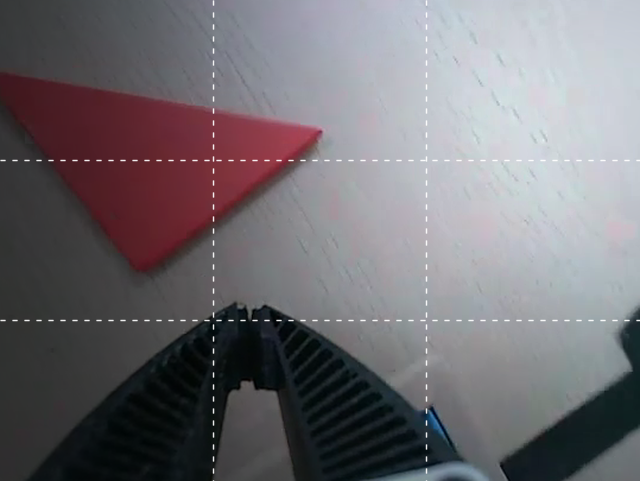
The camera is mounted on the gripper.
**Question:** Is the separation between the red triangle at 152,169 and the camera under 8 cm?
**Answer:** no

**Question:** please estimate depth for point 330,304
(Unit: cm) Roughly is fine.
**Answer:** 17 cm

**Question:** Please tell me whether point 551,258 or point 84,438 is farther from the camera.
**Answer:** point 551,258

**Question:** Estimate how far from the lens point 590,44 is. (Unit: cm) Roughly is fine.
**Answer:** 19 cm

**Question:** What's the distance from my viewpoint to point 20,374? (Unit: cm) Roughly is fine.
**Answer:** 15 cm

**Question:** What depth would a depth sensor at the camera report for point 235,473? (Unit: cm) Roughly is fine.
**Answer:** 16 cm

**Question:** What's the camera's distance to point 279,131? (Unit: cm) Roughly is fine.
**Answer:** 17 cm

